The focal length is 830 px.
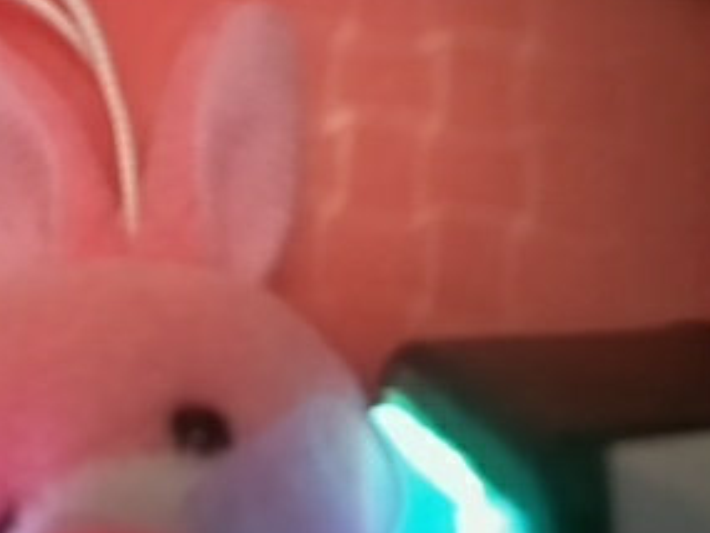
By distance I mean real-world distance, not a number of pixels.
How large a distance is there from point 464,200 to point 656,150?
1.7 centimetres

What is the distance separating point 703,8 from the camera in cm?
7.7

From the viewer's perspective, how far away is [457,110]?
0.07 metres

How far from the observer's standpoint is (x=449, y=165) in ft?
0.25

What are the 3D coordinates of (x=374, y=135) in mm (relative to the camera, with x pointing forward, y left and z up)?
(74, -2, 11)

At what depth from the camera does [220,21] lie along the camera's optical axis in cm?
7.1

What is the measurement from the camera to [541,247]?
0.247ft

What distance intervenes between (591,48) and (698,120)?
1.1 centimetres

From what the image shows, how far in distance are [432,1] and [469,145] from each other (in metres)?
0.01

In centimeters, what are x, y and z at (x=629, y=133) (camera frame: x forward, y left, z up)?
(7.7, -2.4, 1.2)

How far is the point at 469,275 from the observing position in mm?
75

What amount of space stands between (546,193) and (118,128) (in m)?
0.04

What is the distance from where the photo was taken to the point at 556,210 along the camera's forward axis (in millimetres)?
76

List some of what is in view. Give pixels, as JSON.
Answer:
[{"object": "plush toy", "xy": [135, 464]}]

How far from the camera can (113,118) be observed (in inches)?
2.80
